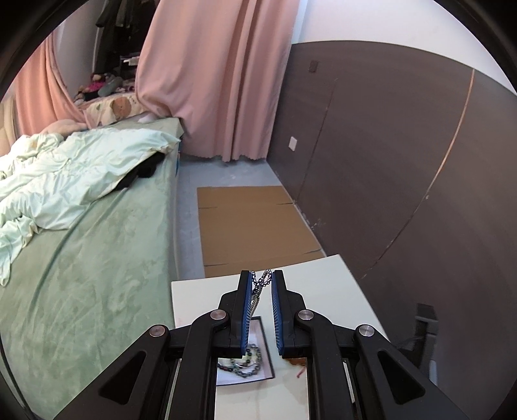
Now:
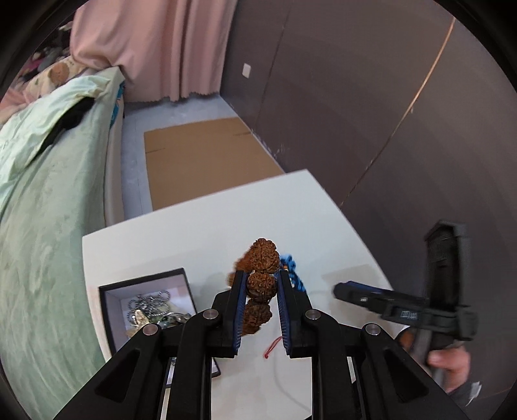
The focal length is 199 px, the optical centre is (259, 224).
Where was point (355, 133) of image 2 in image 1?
[380, 216]
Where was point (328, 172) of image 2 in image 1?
[356, 248]
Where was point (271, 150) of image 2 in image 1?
[309, 222]
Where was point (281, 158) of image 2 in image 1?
[317, 230]
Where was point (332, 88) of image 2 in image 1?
[365, 174]
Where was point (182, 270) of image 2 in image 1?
[259, 318]
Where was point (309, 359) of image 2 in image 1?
hidden
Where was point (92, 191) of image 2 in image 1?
[169, 244]
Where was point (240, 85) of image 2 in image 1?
[285, 156]
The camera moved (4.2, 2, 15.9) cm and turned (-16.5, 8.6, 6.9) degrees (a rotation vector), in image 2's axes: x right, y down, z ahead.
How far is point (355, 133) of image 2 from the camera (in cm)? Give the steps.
In image 1: (380, 216)
Lens distortion: too large to triangulate
Depth by eye ≈ 61.3 cm
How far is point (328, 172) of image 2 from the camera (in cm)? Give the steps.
In image 1: (356, 248)
Lens distortion: too large to triangulate
Depth by eye ≈ 79.8 cm
